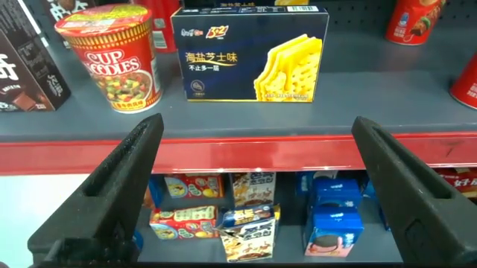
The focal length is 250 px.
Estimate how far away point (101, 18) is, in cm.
25.0
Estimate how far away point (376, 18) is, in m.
0.459
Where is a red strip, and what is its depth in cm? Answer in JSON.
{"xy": [238, 152], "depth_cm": 26.7}
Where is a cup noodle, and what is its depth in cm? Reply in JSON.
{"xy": [112, 55], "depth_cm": 24.0}
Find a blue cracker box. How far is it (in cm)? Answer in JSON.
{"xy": [250, 54], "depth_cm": 26.5}
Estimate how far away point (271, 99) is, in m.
0.302
